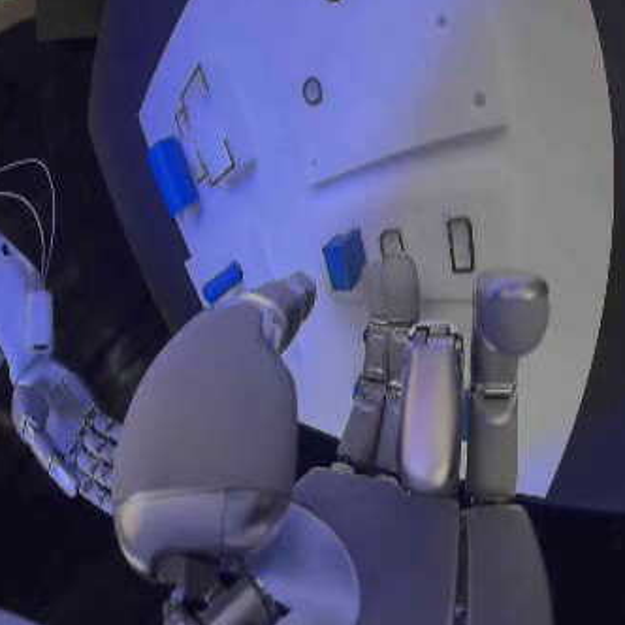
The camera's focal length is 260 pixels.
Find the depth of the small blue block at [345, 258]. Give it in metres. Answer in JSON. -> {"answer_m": 0.123}
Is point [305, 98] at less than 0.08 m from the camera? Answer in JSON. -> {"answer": false}
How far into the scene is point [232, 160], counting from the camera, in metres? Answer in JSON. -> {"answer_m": 0.147}
